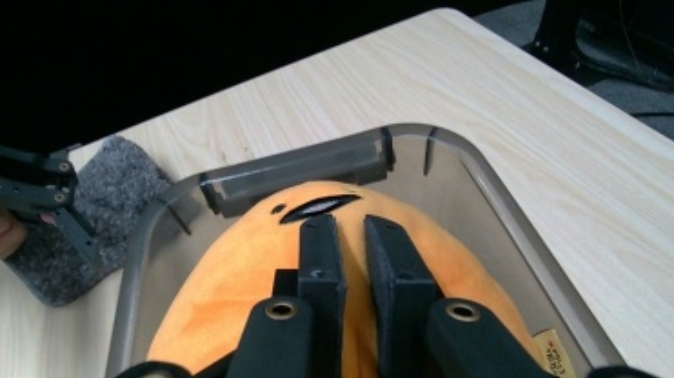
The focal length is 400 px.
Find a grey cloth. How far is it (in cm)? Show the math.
Position in the image: (122, 180)
Opposite edges: (35, 293), (150, 160)
Apparent span = sqrt((150 - 35)^2 + (293 - 160)^2) = 176 px
True span ≈ 14.2 cm
Depth = focal length * true span / apparent span = 400 * 14.2 / 176 = 32.3 cm
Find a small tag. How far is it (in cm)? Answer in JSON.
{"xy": [547, 338], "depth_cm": 12.8}
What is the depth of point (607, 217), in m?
0.29
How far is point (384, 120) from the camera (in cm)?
39.6
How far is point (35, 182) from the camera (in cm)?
25.3
